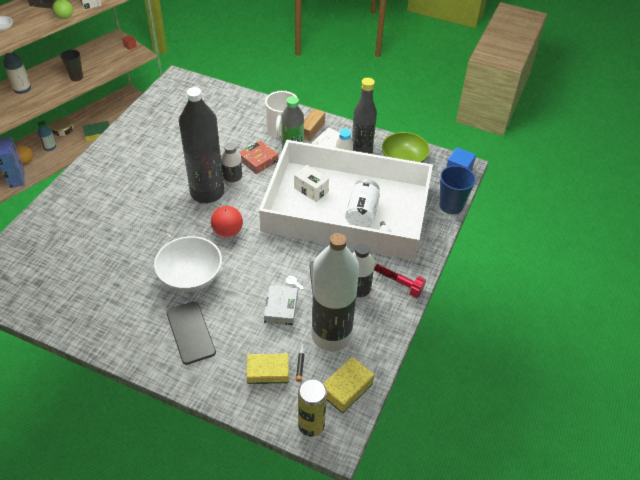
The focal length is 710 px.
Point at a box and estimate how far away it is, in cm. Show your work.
Pixel: (311, 183)
Edge pixels: (296, 174), (326, 192)
Apparent size = √((326 − 296)² + (192 − 174)²) = 35 px
Real size ≈ 8.8 cm
Depth = focal length × real size / apparent size = 710 × 8.8 / 35 = 178.5 cm
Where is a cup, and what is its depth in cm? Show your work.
Pixel: (453, 196)
Edge pixels: (456, 213), (458, 166)
Apparent size = √((458 − 456)² + (213 − 166)²) = 47 px
Real size ≈ 11.7 cm
Depth = focal length × real size / apparent size = 710 × 11.7 / 47 = 176.7 cm
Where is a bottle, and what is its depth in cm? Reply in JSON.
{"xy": [231, 165], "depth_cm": 176.9}
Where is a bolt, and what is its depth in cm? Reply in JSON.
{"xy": [403, 280], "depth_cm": 159.4}
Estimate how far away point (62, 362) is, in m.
2.225
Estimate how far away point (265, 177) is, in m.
1.849
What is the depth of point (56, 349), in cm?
149.0
